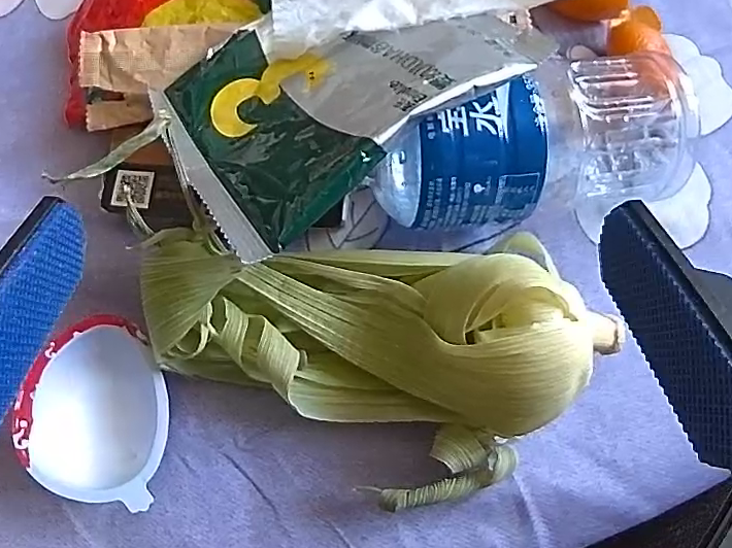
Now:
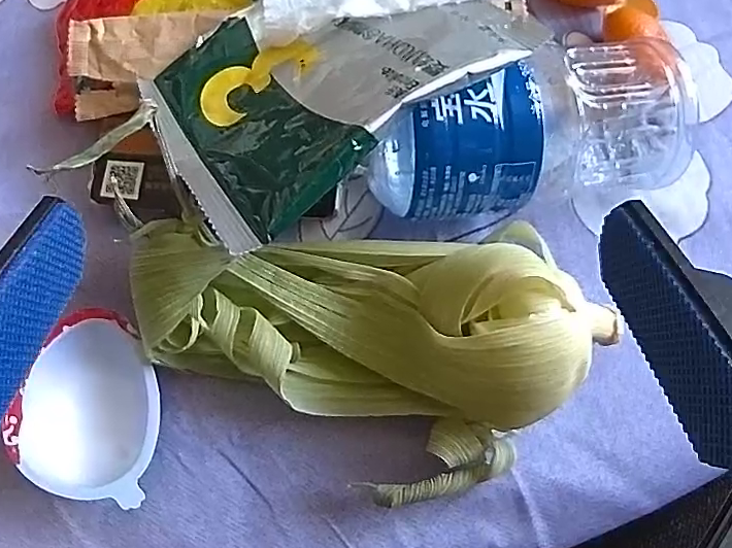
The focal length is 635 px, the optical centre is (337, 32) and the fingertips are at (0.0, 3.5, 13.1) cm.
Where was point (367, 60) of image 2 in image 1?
[375, 73]
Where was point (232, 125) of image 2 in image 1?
[242, 136]
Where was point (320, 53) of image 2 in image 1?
[329, 65]
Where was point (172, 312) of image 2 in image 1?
[182, 319]
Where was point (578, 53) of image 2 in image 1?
[582, 66]
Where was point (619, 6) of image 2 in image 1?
[622, 20]
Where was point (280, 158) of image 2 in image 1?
[290, 168]
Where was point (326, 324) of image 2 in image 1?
[333, 332]
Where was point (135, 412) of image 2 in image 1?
[144, 417]
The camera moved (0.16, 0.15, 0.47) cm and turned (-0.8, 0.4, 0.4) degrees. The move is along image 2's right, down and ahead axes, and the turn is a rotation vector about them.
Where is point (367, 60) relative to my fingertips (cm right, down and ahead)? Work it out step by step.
Same point in image 1: (375, 73)
Lens distortion: small
Corrected for the turn = (375, 73) rotated by (0.8, -0.4, -0.4) degrees = (371, 64)
Disparity in x = 371 - 367 = 4 px, too small to triangulate
Estimated depth ≈ 21.5 cm
Right of the camera = (x - centre x) × depth / focal length = (367 - 337) × 21.5 / 635 = 1.0 cm
Down from the camera = (y - centre y) × depth / focal length = (60 - 32) × 21.5 / 635 = 0.9 cm
From the fingertips = (right, down, depth) - fingertips = (1.0, 0.9, 21.5) - (0.0, 3.5, 13.1) = (1.0, -2.6, 8.4) cm
Between the fingers? no
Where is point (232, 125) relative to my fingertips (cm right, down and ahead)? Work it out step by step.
Same point in image 1: (242, 136)
Lens distortion: small
Corrected for the turn = (242, 136) rotated by (0.8, -0.4, -0.4) degrees = (238, 128)
Disparity in x = 238 - 232 = 6 px, too small to triangulate
Estimated depth ≈ 21.9 cm
Right of the camera = (x - centre x) × depth / focal length = (232 - 337) × 21.9 / 635 = -3.6 cm
Down from the camera = (y - centre y) × depth / focal length = (125 - 32) × 21.9 / 635 = 3.2 cm
From the fingertips = (right, down, depth) - fingertips = (-3.6, 3.2, 21.9) - (0.0, 3.5, 13.1) = (-3.6, -0.3, 8.8) cm
Between the fingers? no
